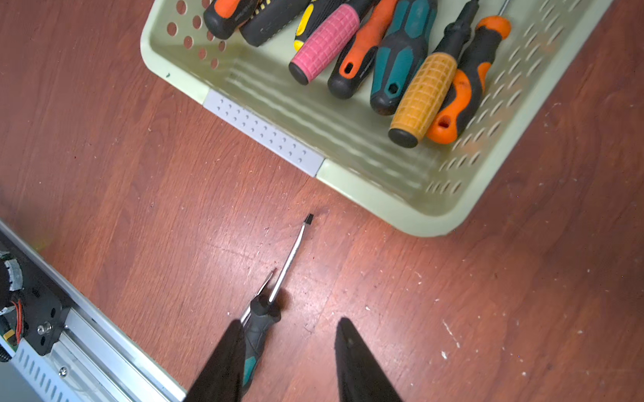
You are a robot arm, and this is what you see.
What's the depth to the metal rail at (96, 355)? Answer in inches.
10.5 inches
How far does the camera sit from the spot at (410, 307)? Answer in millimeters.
203 millimeters
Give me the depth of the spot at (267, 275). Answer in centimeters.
22.4 centimeters
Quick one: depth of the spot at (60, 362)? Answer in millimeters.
273 millimeters
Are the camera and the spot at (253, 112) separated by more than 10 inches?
no
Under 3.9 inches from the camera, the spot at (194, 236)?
no
